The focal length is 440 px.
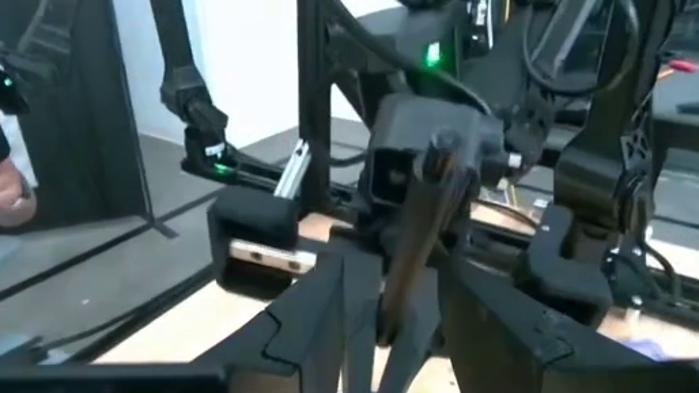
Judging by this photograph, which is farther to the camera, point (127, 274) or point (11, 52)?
point (127, 274)

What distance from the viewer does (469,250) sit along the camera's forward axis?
53.1 cm

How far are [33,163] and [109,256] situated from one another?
0.516 meters

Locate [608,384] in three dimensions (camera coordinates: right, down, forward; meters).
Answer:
(0.028, 0.020, 0.047)

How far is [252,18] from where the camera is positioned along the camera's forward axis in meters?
2.869

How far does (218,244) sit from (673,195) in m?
2.985

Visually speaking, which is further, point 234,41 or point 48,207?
point 234,41

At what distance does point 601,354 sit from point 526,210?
24.90 inches

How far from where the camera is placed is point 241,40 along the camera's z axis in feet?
9.481

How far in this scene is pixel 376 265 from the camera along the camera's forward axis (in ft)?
0.678

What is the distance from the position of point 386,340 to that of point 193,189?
2596mm

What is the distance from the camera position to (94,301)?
1.697 meters

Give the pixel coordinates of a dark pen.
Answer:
(404, 278)

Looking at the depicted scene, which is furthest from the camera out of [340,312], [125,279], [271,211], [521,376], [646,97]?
[125,279]

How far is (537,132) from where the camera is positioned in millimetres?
326

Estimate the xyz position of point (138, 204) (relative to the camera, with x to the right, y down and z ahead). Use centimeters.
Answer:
(-105.2, 4.1, 219.8)

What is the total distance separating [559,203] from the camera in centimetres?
46.5

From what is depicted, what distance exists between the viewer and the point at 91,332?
0.408m
